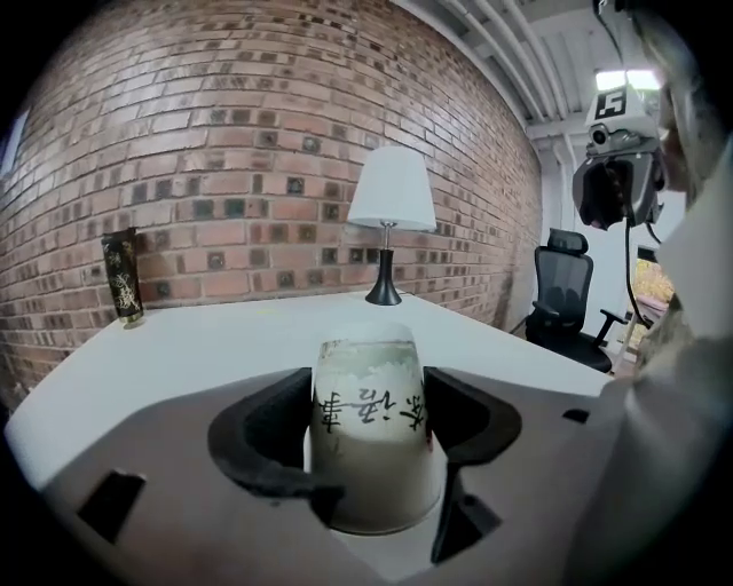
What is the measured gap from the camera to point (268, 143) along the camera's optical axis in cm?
32.1

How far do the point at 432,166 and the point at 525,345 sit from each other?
683 mm

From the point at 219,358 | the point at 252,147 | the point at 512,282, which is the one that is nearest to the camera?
the point at 219,358

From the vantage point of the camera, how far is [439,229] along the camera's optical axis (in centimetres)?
67.4

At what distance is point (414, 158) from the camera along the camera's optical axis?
1.050ft

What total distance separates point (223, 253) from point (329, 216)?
288 millimetres

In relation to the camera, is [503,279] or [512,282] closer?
[503,279]

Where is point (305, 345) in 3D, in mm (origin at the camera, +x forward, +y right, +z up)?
(243, -94, -83)

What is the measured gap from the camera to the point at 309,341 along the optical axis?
253mm

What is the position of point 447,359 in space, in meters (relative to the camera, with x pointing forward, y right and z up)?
(0.220, 0.111, -0.098)

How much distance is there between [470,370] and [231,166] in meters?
0.619

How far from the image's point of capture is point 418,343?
262 mm

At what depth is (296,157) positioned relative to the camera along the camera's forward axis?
36.5cm

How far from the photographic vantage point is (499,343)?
0.255 meters

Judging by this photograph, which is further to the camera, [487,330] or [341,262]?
[341,262]

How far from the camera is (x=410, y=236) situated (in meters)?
0.607

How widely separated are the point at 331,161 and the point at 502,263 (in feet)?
4.339
